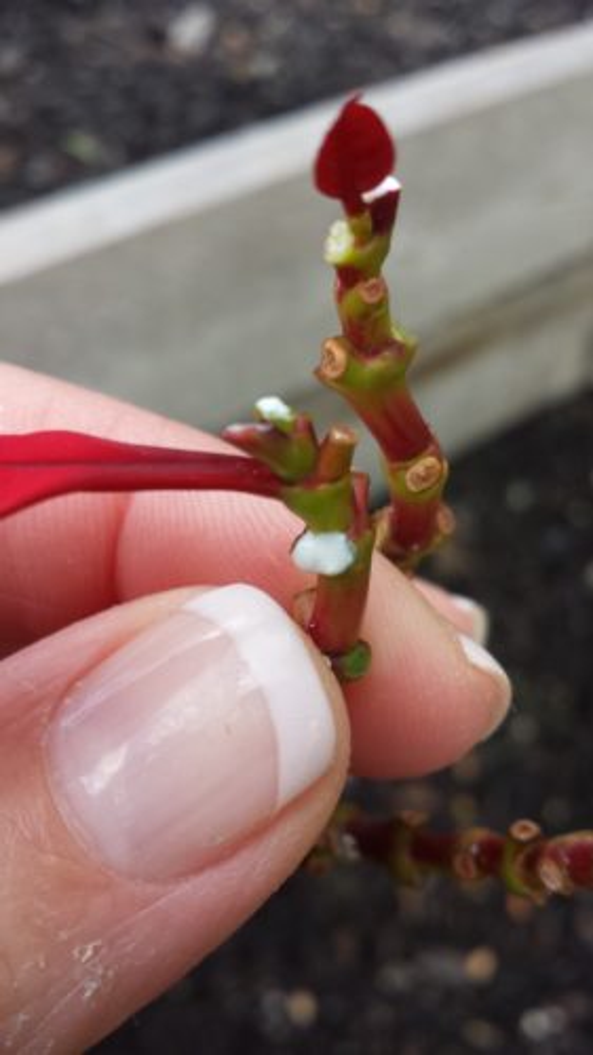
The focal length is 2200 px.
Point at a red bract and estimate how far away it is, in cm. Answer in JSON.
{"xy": [353, 157], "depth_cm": 12.8}
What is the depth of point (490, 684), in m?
0.200
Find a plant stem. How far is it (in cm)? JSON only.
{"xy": [385, 389], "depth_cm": 13.7}
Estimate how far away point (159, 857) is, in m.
0.163
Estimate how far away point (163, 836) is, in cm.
16.2
